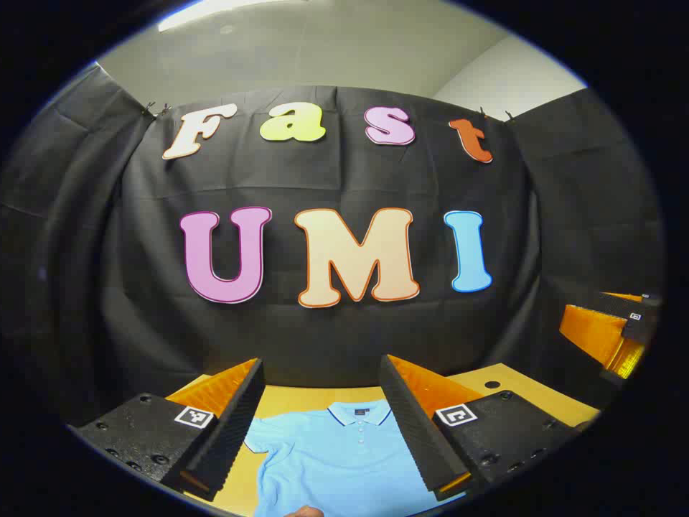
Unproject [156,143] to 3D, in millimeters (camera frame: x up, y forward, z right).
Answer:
(538, 573, -735)

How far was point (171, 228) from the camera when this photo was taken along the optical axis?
0.566 m

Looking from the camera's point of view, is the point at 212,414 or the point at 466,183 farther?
the point at 466,183

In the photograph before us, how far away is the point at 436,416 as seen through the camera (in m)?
0.064

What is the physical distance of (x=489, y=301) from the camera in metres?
0.620

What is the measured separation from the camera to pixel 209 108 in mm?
604

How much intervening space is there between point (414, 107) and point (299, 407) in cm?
120.5

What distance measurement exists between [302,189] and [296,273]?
26.8cm

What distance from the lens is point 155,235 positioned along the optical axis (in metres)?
0.556

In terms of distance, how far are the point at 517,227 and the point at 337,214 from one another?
25.95 inches

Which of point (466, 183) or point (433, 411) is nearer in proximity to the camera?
point (433, 411)

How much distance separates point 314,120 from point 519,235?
0.847 m

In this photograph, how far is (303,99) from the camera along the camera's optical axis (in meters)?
0.644

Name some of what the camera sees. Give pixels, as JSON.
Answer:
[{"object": "flat shirt", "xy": [338, 459]}]

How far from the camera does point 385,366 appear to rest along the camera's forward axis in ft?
0.433

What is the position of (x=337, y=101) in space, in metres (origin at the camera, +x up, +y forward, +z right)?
(0.654, 0.659, -0.008)

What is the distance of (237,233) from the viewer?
1.942 feet

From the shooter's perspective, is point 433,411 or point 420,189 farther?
point 420,189
